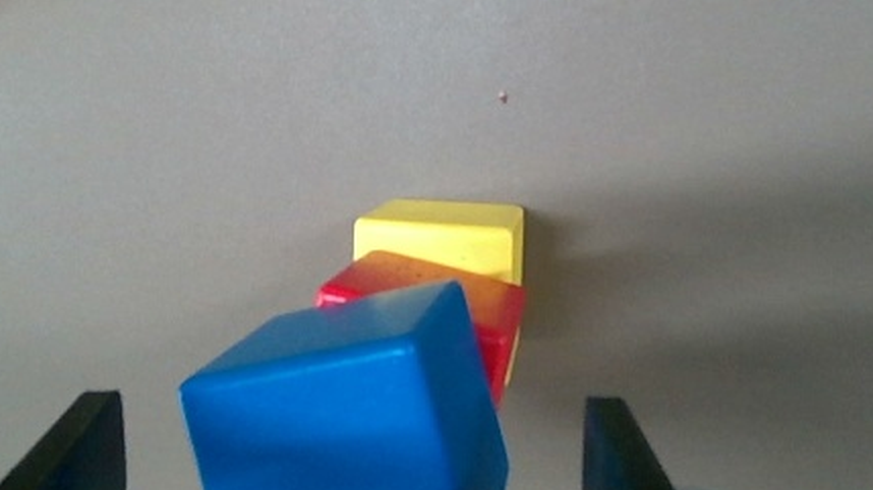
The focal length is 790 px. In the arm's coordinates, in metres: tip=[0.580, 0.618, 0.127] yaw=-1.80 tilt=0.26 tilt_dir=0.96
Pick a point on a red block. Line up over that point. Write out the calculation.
Red block: pixel (497, 328)
Where the gripper would land: (362, 417)
Error right in the picture ≈ 0.022 m
Error up in the picture ≈ 0.008 m
Picture right, in the arm's axes = (cos(yaw), sin(yaw)) = (cos(-1.80), sin(-1.80)) = (-0.227, -0.974)
Picture up, in the arm's axes = (-sin(yaw), cos(yaw)) = (0.974, -0.227)
Move = error right × picture right + error up × picture up = 0.022 × (-0.227, -0.974) + 0.008 × (0.974, -0.227) = (0.003, -0.023) m
Goal = tip + move = (0.580, 0.618) + (0.003, -0.023) = (0.583, 0.595) m
Length of the move = √(0.003² + (-0.023)²) = 0.023 m
Lined up before moving (within 0.02 m)? 0.023 ≥ 0.02, so no
